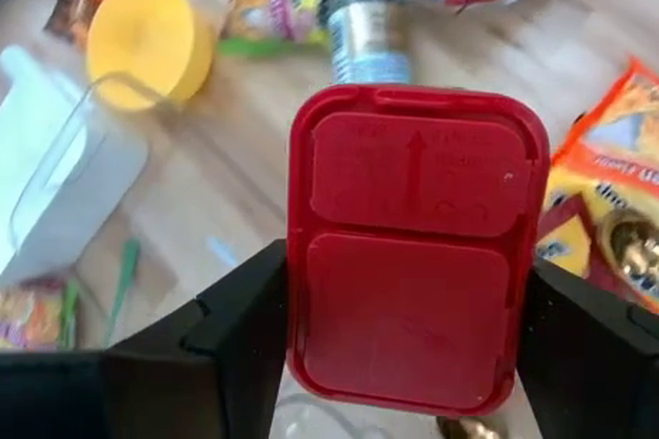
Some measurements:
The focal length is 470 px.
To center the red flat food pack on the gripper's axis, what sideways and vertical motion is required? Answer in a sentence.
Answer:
To point right at the red flat food pack, I need to shift 0.0 inches right and 0.5 inches up.
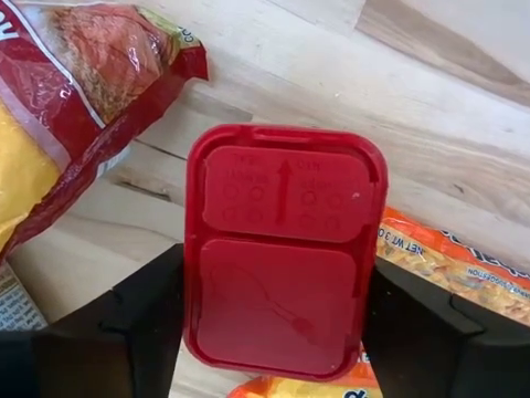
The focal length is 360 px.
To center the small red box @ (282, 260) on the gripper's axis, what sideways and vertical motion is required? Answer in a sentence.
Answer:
To point right at the small red box, I need to shift 0.0 inches right and 0.5 inches up.
